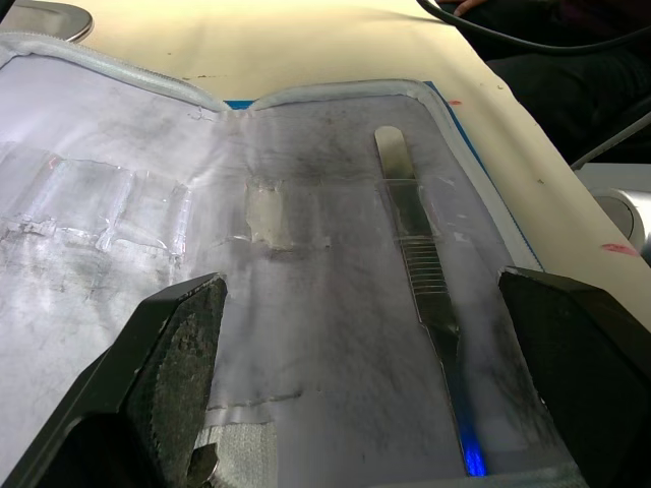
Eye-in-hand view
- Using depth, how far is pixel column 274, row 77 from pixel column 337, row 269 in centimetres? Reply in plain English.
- Taking depth into account, pixel column 274, row 77 and pixel column 337, row 269 are 14 cm apart.
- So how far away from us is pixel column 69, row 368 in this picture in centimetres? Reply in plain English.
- Measured from the camera, pixel column 69, row 368 is 8 cm away.
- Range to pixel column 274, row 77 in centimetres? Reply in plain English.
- Pixel column 274, row 77 appears at a camera distance of 21 cm.
